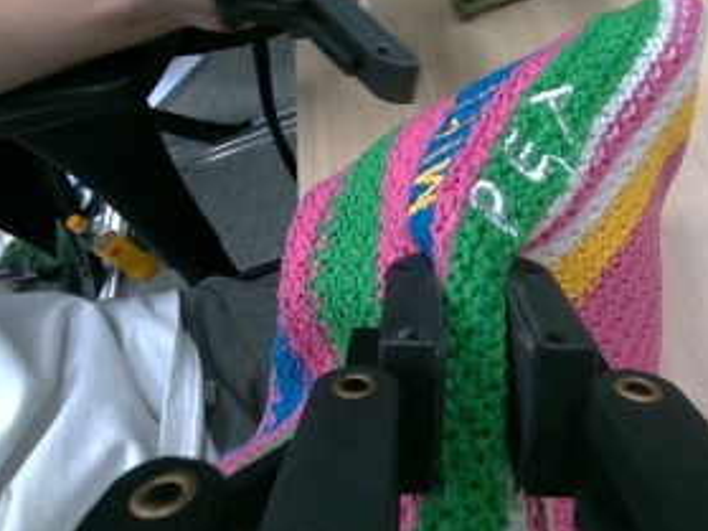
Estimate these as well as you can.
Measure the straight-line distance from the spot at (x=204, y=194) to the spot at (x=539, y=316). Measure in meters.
1.384 meters
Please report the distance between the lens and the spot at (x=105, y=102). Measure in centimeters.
36.2 centimeters
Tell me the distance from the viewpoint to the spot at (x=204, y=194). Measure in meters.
1.392 meters
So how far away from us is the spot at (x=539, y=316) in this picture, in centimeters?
7.6 centimeters
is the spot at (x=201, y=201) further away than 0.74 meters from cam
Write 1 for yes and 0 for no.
1
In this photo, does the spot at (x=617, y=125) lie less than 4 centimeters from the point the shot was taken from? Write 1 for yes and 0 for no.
0
